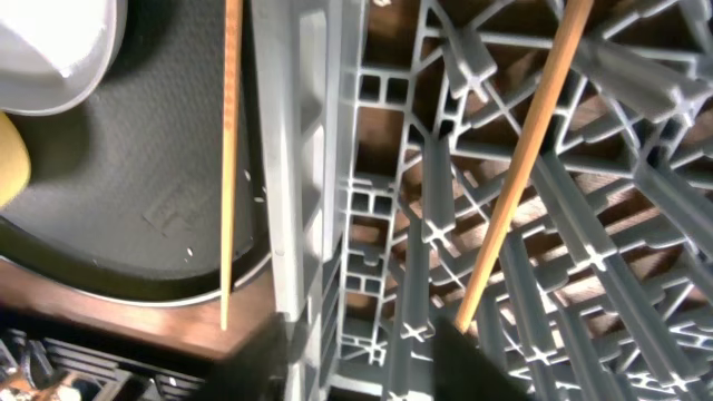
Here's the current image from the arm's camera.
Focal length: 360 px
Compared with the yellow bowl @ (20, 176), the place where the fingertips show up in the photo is lower.
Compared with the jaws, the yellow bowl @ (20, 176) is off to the left.
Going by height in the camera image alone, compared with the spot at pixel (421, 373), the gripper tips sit higher.
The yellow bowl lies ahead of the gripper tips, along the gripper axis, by 16.5 centimetres.
